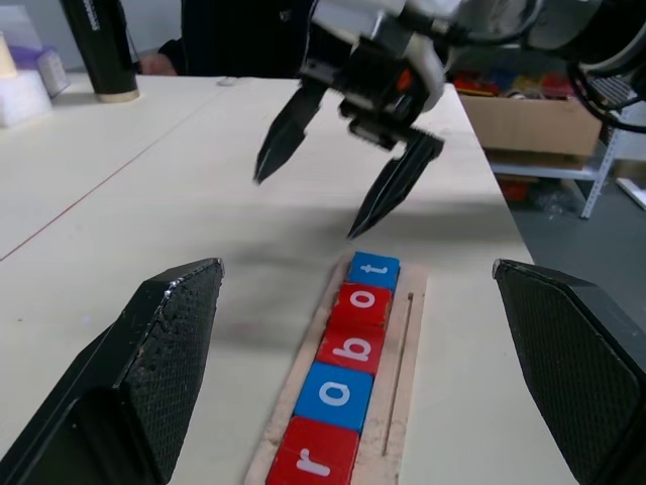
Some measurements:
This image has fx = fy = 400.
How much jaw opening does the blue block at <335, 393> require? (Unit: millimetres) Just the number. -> 32
